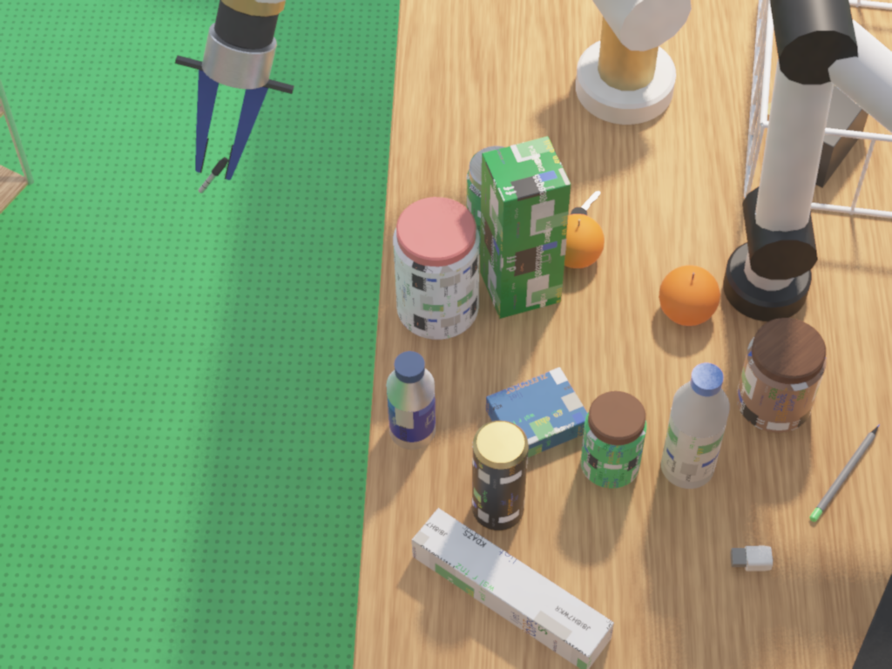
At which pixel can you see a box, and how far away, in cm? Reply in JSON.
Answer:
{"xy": [523, 226], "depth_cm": 171.1}

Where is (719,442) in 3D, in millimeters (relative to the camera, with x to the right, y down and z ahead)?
(270, 107, 1659)

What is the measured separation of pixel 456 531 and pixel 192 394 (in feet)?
3.529

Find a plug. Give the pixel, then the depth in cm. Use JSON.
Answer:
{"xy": [752, 557], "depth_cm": 165.3}

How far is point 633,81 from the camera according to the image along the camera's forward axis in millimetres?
1963

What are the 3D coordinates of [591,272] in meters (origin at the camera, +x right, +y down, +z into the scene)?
(0.162, -0.069, 1.871)

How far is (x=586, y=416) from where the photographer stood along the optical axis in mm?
1670

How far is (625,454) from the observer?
1655 mm

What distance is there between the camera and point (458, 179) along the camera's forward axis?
1.948 m

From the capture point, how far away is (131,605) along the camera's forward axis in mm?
2436

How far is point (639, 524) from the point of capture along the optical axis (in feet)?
5.555

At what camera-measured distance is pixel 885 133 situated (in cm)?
198.2

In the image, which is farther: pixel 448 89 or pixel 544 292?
pixel 448 89

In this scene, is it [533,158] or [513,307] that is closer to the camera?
[533,158]

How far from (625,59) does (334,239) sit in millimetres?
972

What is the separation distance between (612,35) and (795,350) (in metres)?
0.454

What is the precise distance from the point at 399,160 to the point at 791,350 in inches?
21.12

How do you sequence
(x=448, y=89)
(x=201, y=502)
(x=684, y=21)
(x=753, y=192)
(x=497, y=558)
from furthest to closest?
(x=201, y=502) > (x=448, y=89) > (x=684, y=21) > (x=753, y=192) > (x=497, y=558)

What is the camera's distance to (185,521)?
2.513 meters
